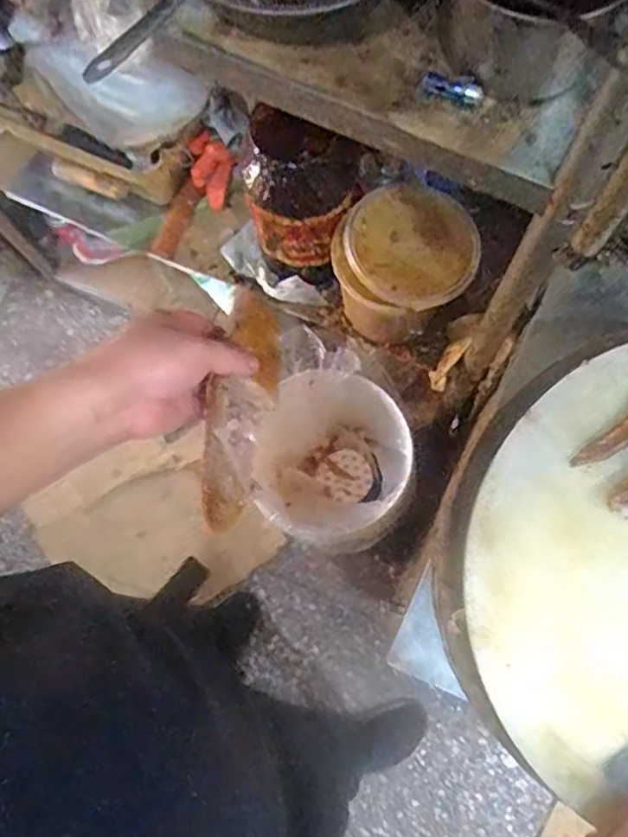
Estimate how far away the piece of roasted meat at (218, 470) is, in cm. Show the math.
Edges: (267, 302), (205, 523)
Real size ≈ 19.8 cm
Size in the image = √((267 - 205)² + (523 - 302)²) = 230 px
Focal length ≈ 640 px
Depth = focal length · real size / size in the image = 640 · 19.8 / 230 = 55.1 cm
